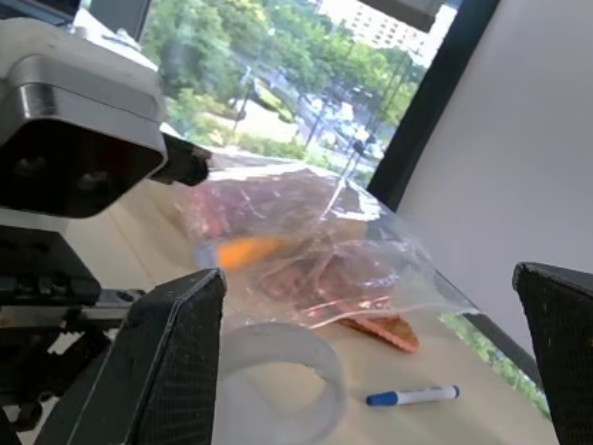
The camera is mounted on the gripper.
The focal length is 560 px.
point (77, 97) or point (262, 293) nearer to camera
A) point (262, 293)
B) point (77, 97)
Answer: B)
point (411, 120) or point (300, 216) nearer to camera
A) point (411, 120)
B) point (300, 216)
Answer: B)
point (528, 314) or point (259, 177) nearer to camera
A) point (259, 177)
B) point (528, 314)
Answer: B)
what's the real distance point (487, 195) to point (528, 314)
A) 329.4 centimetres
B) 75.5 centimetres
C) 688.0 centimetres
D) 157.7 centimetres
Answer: B)
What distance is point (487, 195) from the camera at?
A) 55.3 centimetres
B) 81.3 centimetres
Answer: B)
